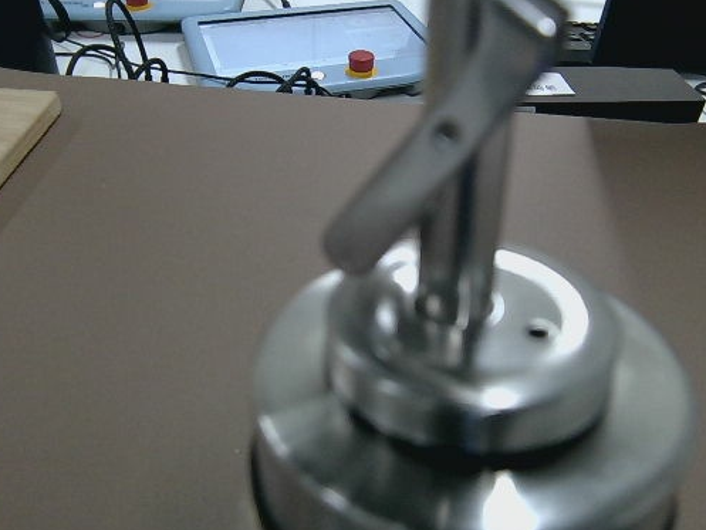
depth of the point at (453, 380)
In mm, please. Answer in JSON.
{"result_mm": 159}

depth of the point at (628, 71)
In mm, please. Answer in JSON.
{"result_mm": 675}

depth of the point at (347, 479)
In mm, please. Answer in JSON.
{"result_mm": 167}

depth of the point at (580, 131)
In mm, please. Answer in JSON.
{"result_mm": 501}

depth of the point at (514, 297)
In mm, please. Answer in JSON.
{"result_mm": 177}

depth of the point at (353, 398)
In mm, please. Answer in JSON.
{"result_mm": 171}

